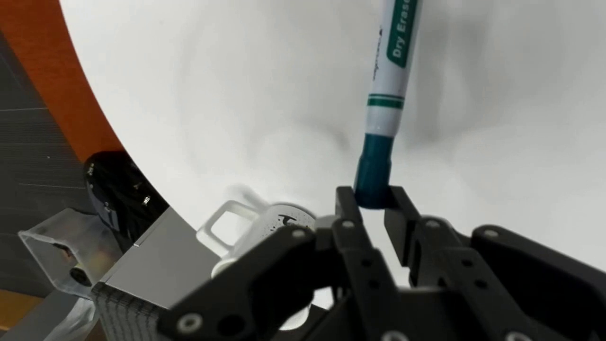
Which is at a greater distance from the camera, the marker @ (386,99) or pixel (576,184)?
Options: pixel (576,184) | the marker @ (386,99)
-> pixel (576,184)
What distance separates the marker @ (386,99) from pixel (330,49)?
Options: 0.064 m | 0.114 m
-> 0.114 m
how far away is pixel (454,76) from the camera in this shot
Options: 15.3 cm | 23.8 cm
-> 23.8 cm
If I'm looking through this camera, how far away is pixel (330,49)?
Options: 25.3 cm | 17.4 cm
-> 25.3 cm
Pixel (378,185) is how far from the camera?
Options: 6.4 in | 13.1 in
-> 6.4 in
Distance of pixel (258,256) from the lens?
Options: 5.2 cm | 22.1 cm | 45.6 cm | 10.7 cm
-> 10.7 cm
